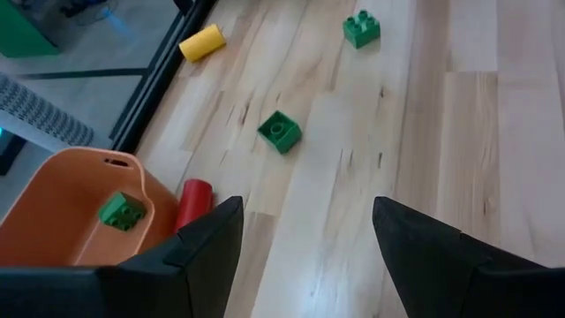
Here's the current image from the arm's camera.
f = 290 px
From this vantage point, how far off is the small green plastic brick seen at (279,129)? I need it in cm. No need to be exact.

30 centimeters

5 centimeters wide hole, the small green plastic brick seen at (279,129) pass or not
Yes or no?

Yes

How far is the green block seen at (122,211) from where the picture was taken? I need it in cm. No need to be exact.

29 centimeters

